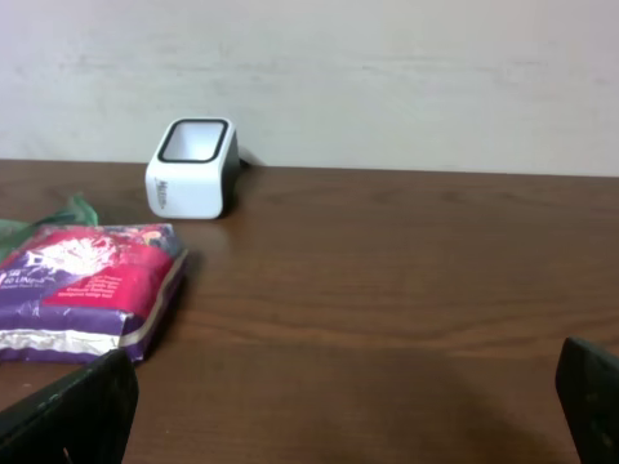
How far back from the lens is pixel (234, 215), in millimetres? The camera is 503 millimetres from pixel (234, 215).
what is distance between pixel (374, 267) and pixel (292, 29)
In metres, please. 0.322 metres or so.
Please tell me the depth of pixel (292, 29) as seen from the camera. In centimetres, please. I'd estimate 52.1 centimetres.
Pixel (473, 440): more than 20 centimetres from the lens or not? yes
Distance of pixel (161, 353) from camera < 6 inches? no
